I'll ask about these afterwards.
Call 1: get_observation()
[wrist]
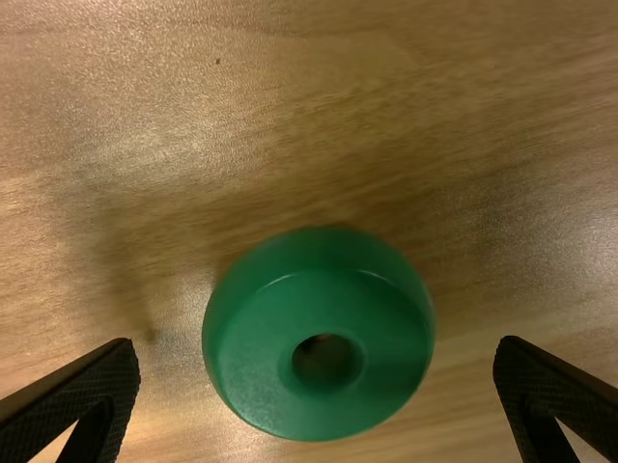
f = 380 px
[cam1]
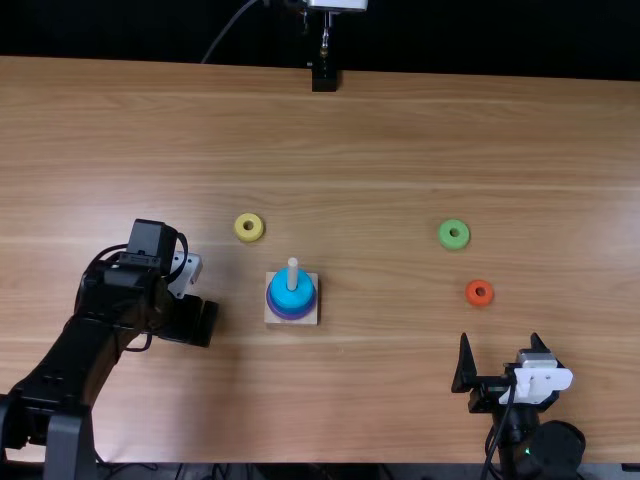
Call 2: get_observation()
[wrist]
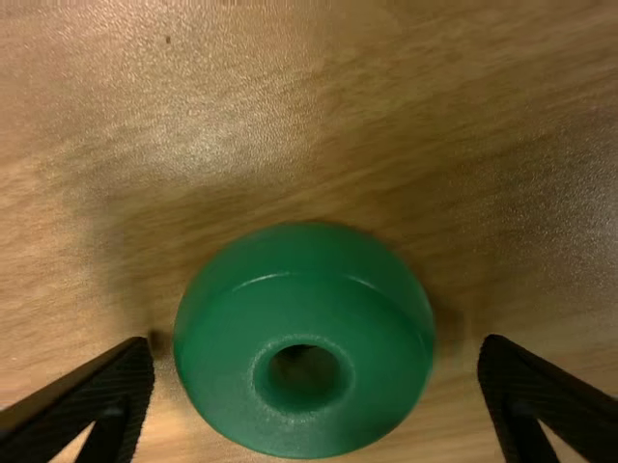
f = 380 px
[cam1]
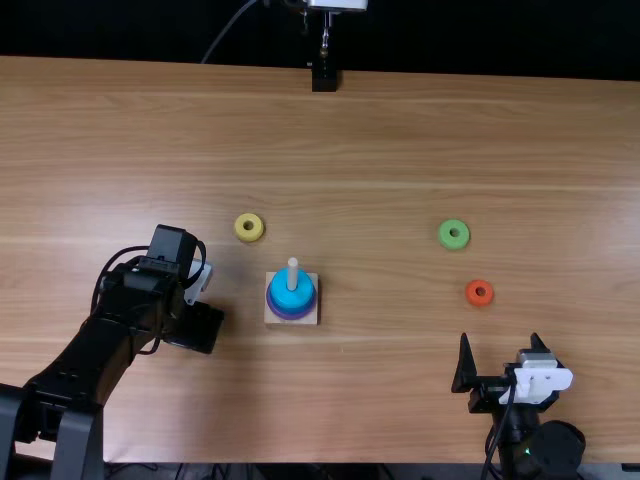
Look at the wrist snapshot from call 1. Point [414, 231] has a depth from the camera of 10.0cm.
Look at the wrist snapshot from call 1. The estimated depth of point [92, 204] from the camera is 8.9cm.
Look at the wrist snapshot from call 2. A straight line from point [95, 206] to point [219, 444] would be 7.9cm long.
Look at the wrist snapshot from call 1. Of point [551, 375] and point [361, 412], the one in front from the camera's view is point [551, 375].
